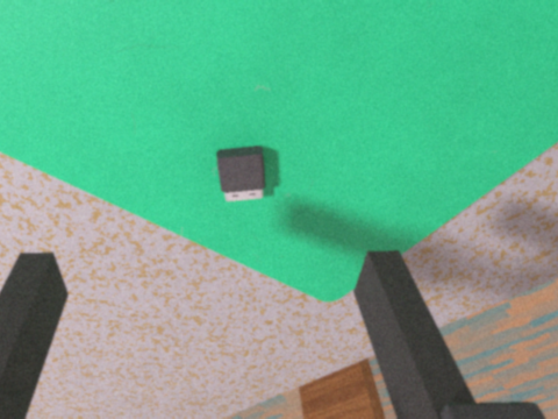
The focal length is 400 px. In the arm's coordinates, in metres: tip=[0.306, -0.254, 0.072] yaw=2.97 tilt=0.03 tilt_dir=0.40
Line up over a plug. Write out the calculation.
Plug: pixel (241, 172)
Going straight down, the gripper lands at: (216, 148)
Gap right in the image ≈ 0.012 m
Gap up in the image ≈ -0.008 m
Image right, in the arm's axes = (cos(yaw), sin(yaw)) = (cos(2.97), sin(2.97)) = (-0.985, 0.171)
Image up, in the arm's axes = (-sin(yaw), cos(yaw)) = (-0.171, -0.985)
Move = gap right × image right + gap up × image up = 0.012 × (-0.985, 0.171) + (-0.008) × (-0.171, -0.985) = (-0.010, 0.010) m
Target = tip + move = (0.306, -0.254) + (-0.010, 0.010) = (0.296, -0.244) m
Distance to move = √((-0.010)² + 0.010²) = 0.014 m
Lined up already (within 0.02 m)? 0.014 < 0.02, so yes
